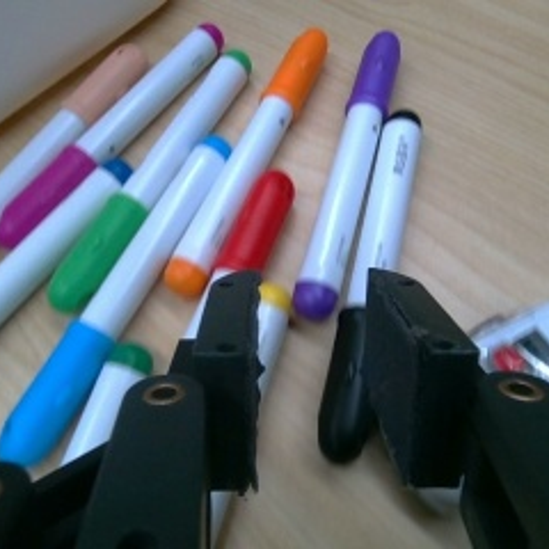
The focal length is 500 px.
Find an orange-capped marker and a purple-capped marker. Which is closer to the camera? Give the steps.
Orange-capped marker: pixel (296, 76), depth ≈ 20.4 cm
Purple-capped marker: pixel (332, 239), depth ≈ 16.8 cm
Depths: 16.8 < 20.4
Answer: purple-capped marker
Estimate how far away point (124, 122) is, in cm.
20.2
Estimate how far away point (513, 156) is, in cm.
19.7
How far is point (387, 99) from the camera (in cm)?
20.0
